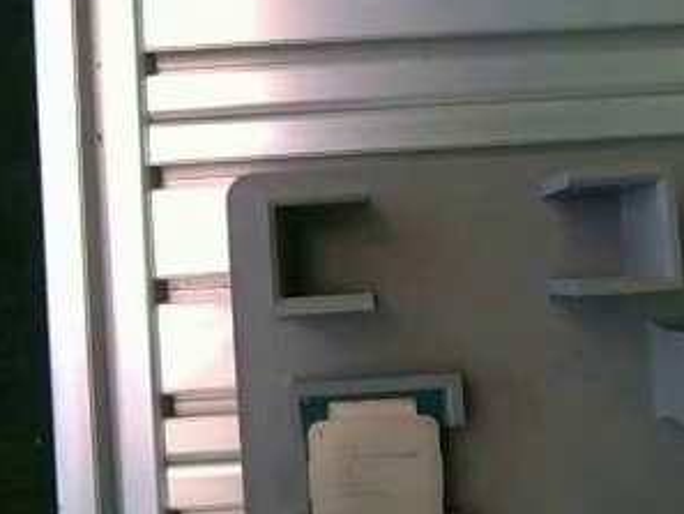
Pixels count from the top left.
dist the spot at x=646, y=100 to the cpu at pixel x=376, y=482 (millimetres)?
162
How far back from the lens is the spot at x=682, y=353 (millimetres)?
287
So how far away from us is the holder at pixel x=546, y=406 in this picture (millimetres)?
313
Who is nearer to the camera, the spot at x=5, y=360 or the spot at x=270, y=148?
spot at x=270, y=148
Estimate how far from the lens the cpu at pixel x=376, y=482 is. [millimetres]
297
